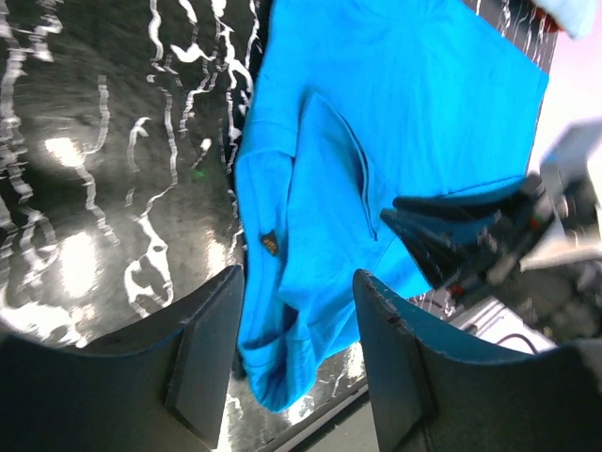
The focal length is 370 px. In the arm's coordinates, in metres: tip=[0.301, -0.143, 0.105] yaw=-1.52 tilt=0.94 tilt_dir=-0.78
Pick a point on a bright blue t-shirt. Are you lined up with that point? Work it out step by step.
Bright blue t-shirt: at (386, 99)
Spot straight below the gripper: (181, 228)
Offset right in the picture ~ 0.197 m
Offset up in the picture ~ 0.079 m
Picture right, in the arm's axes = (cos(yaw), sin(yaw)) = (cos(-1.52), sin(-1.52)) = (0.051, -0.999)
Picture up, in the arm's axes = (-sin(yaw), cos(yaw)) = (0.999, 0.051)
Move = offset right * picture right + offset up * picture up = 0.197 * (0.051, -0.999) + 0.079 * (0.999, 0.051) = (0.089, -0.193) m
Goal = tip + move = (0.301, -0.143) + (0.089, -0.193) = (0.390, -0.336) m
Distance to move = sqrt(0.089**2 + (-0.193)**2) = 0.213 m
Lined up (within 0.02 m)? 0.213 >= 0.02, so no
